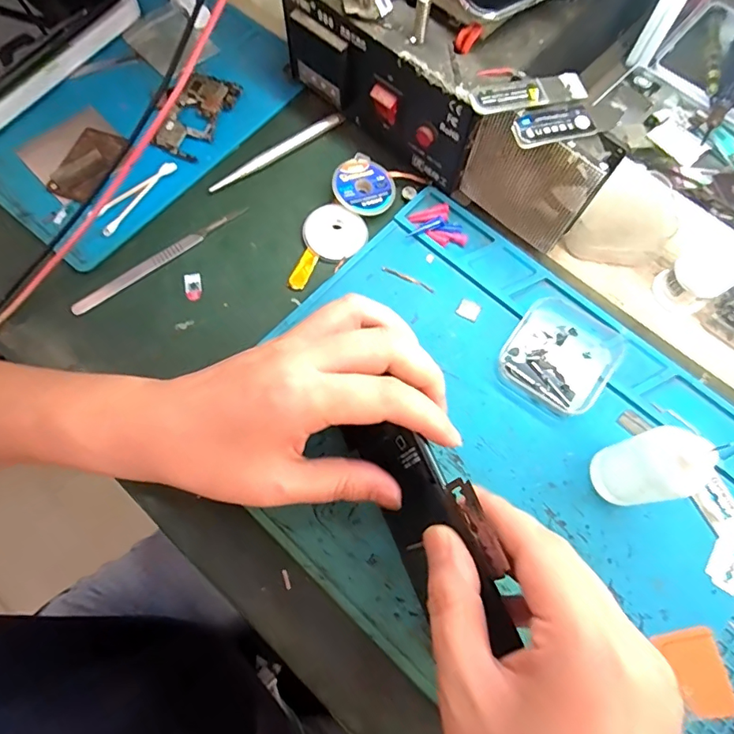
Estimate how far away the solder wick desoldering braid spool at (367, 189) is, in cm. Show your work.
Endpoints: (335, 168), (391, 206)
True size ≈ 4.8 cm
Apparent size = √((391 − 335)² + (206 − 168)²) = 68 px
Focal length ≈ 480 px
Depth = focal length × true size / apparent size = 480 × 4.8 / 68 = 33.9 cm
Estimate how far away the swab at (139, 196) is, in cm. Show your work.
Endpoints: (102, 234), (174, 162)
True size ≈ 7.4 cm
Apparent size = √((174 − 102)² + (234 − 162)²) = 102 px
Depth = focal length × true size / apparent size = 480 × 7.4 / 102 = 34.8 cm
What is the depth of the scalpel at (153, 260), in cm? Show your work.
Endpoints: (71, 313), (242, 209)
True size ≈ 13.9 cm
Apparent size = √((242 − 71)² + (313 − 209)²) = 200 px
Depth = focal length × true size / apparent size = 480 × 13.9 / 200 = 33.4 cm
